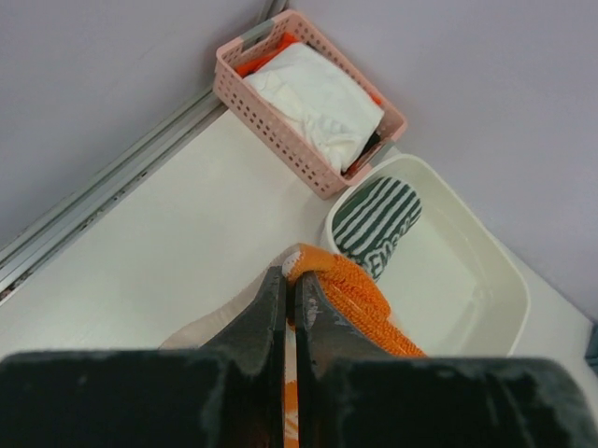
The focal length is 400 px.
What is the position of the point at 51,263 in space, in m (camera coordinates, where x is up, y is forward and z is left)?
(-0.049, 0.492, 0.304)

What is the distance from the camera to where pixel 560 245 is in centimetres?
76.7

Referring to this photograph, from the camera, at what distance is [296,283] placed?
0.125m

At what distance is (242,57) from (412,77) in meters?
0.290

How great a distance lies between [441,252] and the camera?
741 millimetres

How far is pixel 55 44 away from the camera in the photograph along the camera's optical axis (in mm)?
345

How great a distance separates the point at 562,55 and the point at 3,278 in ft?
2.551

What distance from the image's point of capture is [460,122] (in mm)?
701

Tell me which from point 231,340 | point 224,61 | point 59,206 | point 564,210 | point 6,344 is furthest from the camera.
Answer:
point 564,210

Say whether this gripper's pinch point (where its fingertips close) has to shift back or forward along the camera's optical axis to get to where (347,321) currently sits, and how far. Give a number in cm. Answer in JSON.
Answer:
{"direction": "back", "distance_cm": 5.5}

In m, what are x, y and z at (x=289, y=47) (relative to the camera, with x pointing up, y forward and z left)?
(0.306, 0.697, 0.017)

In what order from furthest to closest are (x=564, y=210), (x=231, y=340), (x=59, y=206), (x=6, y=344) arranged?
(x=564, y=210) → (x=59, y=206) → (x=6, y=344) → (x=231, y=340)

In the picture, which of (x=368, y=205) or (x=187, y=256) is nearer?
(x=187, y=256)

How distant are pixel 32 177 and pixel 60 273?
0.391ft

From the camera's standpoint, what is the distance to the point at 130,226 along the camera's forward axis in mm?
544

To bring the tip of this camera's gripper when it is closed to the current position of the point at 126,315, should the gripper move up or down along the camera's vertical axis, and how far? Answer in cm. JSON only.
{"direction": "down", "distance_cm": 9.6}

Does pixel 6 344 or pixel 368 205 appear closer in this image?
pixel 6 344

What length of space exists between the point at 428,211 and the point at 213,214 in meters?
0.388

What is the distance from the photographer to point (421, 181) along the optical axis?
2.316ft

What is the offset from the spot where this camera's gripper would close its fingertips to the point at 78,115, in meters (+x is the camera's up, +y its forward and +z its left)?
(0.141, 0.299, 0.244)

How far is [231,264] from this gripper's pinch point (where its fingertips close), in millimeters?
444

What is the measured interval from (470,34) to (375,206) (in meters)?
0.290

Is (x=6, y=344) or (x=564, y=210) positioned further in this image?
(x=564, y=210)

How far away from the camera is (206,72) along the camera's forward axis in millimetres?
652

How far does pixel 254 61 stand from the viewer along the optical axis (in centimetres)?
68.7

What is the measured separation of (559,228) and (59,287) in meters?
0.817

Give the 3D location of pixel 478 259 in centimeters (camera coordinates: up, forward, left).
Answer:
(-6.3, 73.0, -32.6)
